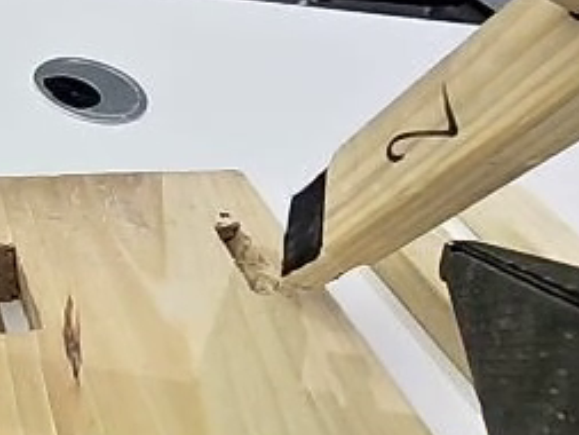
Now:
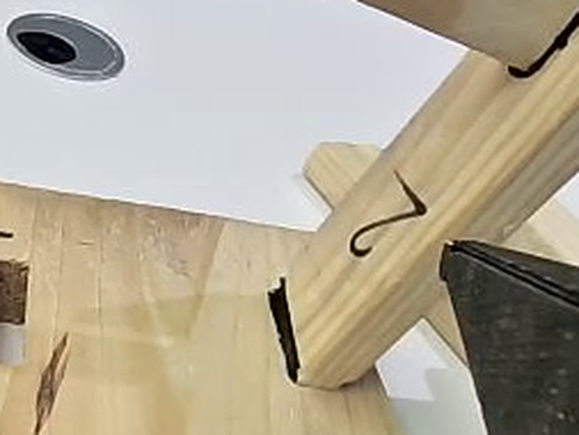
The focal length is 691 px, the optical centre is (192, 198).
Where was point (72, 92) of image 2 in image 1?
[96, 134]
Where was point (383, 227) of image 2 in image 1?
moved
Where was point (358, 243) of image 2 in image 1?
moved
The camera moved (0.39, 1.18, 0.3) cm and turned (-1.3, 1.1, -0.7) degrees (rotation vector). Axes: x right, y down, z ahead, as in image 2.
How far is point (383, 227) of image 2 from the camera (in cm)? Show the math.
Match in image 1: it moved, so can't triangulate
Depth: about 18.2 cm
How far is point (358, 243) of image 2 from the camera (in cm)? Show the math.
Match in image 1: it moved, so can't triangulate
Depth: about 19.0 cm
